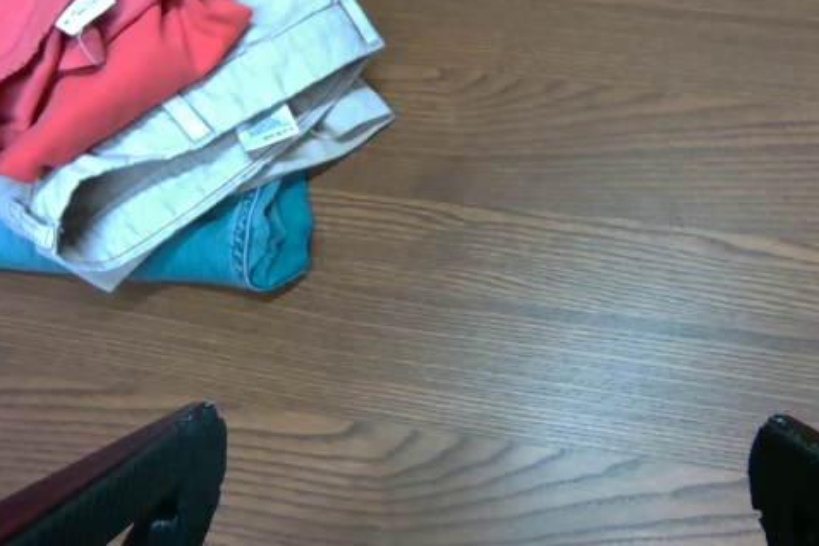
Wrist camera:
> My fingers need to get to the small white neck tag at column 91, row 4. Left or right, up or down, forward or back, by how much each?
Go 21.3 cm left, 5.5 cm up and 24.6 cm forward.
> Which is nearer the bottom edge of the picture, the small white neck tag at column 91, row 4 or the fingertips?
The fingertips are closer to the bottom edge than the small white neck tag at column 91, row 4.
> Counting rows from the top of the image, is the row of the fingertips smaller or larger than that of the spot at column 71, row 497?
The row number is smaller for the fingertips.
